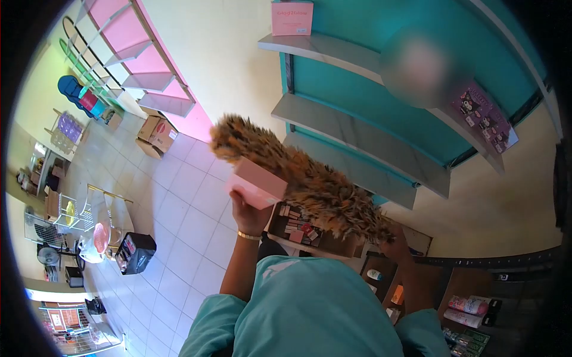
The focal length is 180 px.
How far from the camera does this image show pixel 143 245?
1.13 meters

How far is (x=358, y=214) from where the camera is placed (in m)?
0.33

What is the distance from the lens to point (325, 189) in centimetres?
31.0

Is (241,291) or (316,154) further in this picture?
(316,154)

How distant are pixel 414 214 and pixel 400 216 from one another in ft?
0.37

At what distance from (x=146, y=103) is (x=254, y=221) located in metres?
1.27

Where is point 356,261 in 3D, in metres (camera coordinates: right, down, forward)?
(0.435, 0.486, 1.029)

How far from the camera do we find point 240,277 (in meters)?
0.34

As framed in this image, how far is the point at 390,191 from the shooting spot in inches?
26.58

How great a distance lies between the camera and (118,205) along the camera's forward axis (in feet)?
4.07

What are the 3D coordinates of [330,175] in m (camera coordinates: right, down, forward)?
(0.076, -0.017, 0.316)

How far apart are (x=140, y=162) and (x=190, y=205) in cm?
87.3

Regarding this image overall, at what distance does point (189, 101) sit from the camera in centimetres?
83.4

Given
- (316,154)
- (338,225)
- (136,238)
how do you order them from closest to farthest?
1. (338,225)
2. (316,154)
3. (136,238)

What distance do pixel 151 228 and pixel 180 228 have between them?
1.139ft

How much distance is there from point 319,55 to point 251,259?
0.41 m

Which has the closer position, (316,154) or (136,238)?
(316,154)

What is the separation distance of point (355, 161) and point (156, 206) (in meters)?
1.63

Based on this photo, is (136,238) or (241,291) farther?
(136,238)

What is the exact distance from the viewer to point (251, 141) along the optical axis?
12.37 inches

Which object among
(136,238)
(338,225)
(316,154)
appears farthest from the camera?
(136,238)

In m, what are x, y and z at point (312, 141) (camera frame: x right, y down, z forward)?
(0.104, -0.174, 0.724)

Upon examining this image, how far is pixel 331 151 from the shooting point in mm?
711
